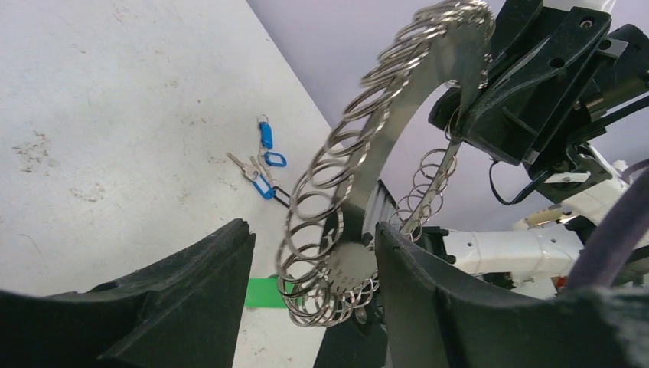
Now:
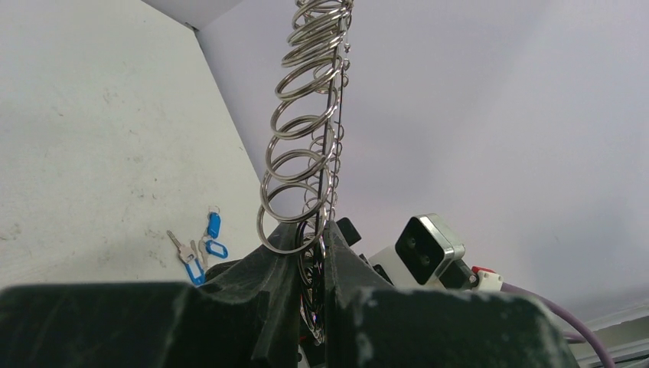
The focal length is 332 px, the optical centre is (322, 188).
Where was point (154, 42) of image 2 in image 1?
out of view
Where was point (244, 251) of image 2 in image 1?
[299, 154]
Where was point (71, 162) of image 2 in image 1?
[116, 105]
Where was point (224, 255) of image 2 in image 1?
[283, 164]
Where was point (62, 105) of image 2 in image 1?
[79, 39]
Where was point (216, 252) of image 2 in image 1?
[275, 163]
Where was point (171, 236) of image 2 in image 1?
[232, 157]
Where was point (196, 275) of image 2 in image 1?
[265, 190]
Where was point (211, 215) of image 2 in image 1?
[261, 125]
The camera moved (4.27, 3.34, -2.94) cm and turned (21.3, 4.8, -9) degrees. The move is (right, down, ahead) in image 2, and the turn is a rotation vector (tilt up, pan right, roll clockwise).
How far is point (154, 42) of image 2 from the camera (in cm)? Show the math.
Same point in image 1: out of view, so can't triangulate
Depth by eye ~ 60.6 cm
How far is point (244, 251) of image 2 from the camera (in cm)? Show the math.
Same point in image 1: (299, 154)
Lens distortion: small
Without the rotation = (299, 154) rotated by (-21.3, -4.8, 9) degrees = (265, 274)
Disparity in y = 274 - 251 = 23 px
Pixels from centre = 274 - 188 = 86 px
Depth = (focal length * move down - pixels from centre * move ahead) / disparity = (332 * 3.34 - 86 * (-2.94)) / 23 = (1108.88 - (-252.84)) / 23 = 1361.72 / 23 = 59.2 cm
